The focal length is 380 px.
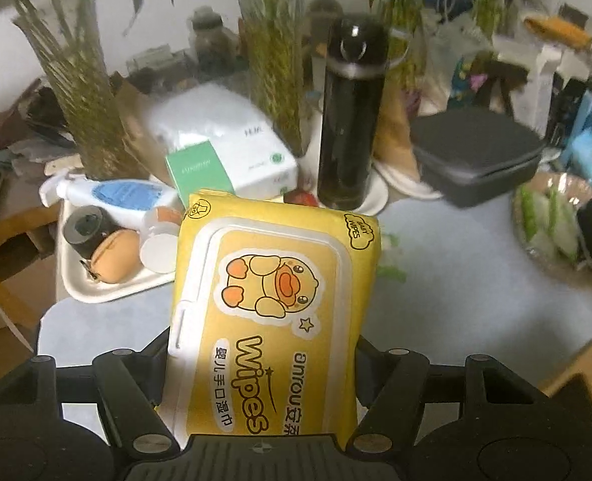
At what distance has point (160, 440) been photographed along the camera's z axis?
0.059 metres

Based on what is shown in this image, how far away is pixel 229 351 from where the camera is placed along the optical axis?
0.115m

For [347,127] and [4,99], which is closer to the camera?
[347,127]

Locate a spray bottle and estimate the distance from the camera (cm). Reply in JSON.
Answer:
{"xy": [114, 196], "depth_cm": 43.3}

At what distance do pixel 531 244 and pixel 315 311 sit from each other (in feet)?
1.435

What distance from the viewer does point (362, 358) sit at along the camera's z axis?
0.117 meters

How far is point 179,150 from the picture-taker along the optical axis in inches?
17.38

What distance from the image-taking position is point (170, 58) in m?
0.763

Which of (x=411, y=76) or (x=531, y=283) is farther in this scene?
(x=411, y=76)

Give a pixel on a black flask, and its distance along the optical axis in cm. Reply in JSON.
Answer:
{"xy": [350, 113], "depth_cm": 37.7}

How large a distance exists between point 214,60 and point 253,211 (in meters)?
0.738

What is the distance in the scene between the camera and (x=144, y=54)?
77.8 centimetres

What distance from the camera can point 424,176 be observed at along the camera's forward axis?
482 mm

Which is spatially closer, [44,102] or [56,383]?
[56,383]

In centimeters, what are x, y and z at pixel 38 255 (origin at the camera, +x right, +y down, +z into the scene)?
(-58.7, 3.3, 70.4)

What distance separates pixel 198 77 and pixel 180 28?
0.705 feet

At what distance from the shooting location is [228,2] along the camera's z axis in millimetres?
820

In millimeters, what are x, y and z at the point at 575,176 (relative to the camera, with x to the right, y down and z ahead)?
(524, -119, 541)

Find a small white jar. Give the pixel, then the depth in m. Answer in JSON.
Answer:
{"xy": [160, 252], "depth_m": 0.377}

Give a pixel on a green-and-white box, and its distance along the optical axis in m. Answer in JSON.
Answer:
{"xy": [234, 164], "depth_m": 0.402}

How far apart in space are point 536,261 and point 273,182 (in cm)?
36.3

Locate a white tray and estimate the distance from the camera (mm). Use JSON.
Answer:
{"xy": [83, 294], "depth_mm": 375}
